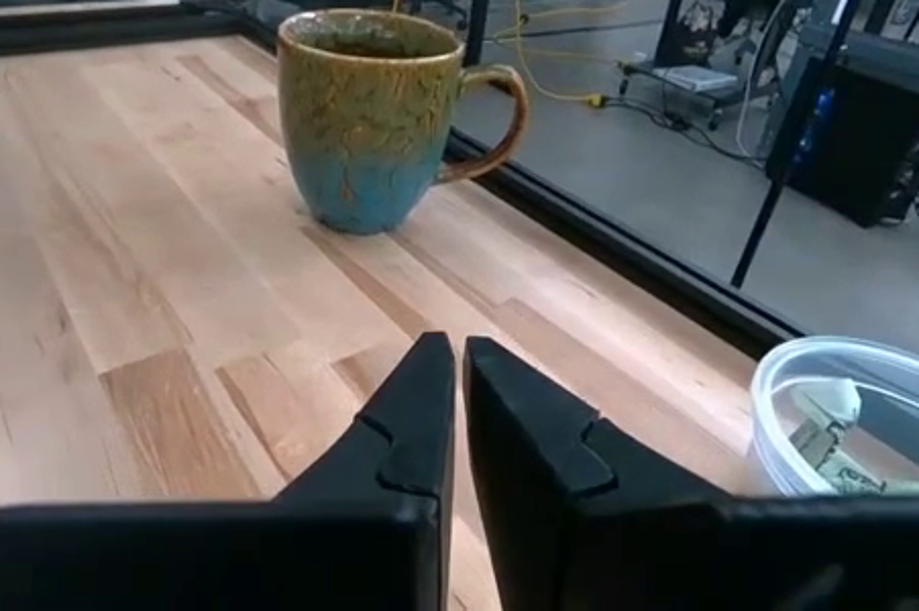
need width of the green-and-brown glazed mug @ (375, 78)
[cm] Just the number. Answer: 14.5
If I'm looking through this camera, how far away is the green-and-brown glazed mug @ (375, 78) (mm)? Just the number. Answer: 331
